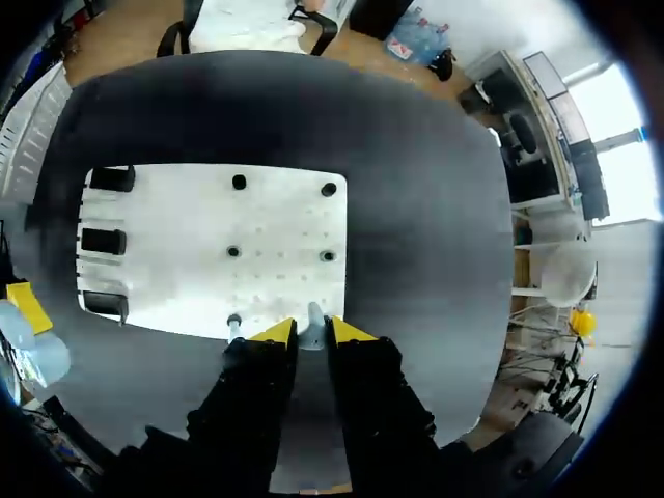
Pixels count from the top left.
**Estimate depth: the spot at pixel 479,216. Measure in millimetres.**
Close to 276 mm.

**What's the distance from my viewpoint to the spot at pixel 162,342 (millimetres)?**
The camera is 155 mm from the spot at pixel 162,342.

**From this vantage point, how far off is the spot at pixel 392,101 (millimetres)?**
The camera is 244 mm from the spot at pixel 392,101.

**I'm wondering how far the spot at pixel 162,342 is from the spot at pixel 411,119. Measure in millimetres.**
roughly 396 mm

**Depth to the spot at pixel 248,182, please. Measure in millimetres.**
About 183 mm.

